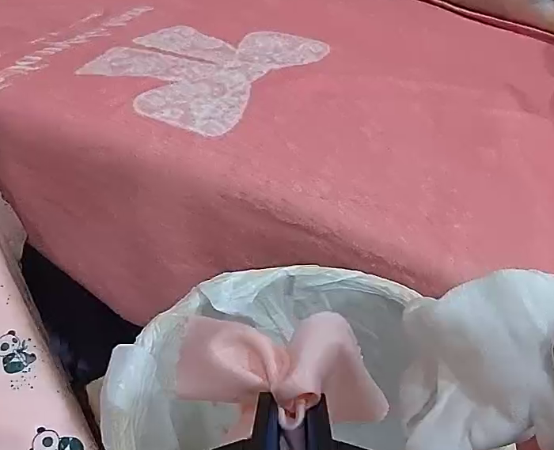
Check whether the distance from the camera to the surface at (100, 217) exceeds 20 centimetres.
Yes
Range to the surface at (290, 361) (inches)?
Estimated at 4.7 inches.
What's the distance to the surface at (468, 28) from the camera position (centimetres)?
Approximately 73.4 centimetres.
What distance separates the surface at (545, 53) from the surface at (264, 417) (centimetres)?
I get 83.7 centimetres.
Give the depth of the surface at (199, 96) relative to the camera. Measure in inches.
Depth: 18.1 inches.
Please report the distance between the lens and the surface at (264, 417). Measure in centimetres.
Around 10.4 centimetres.
